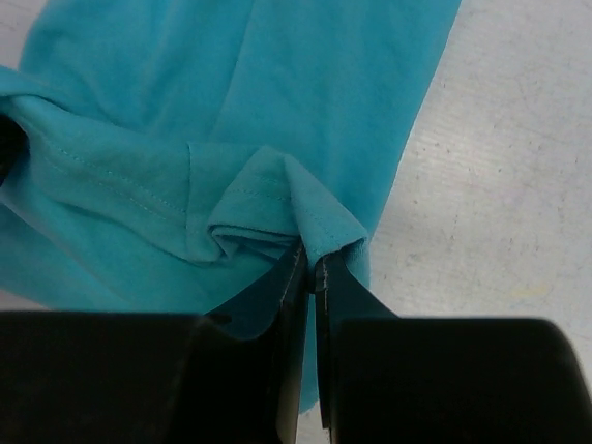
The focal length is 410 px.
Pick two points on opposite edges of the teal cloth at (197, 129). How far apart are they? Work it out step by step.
True size ≈ 15.4 cm
Edge pixels: (25, 129), (409, 129)
Size in the image = 409 - 25 = 384 px
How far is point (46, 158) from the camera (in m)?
0.145
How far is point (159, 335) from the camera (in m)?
0.033
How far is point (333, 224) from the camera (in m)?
0.132
